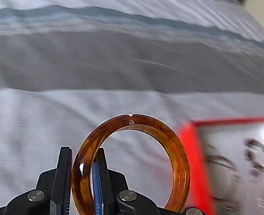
What's farther from the viewpoint: the point at (230, 16) or the point at (39, 68)?
Answer:
the point at (230, 16)
Given the point at (193, 1) and the point at (9, 148), return the one closer to the camera.
Answer:
the point at (9, 148)
Say how far the point at (193, 1) is from the point at (167, 93). Give it in centimeters. No need to be exact.
Answer:
about 52 cm
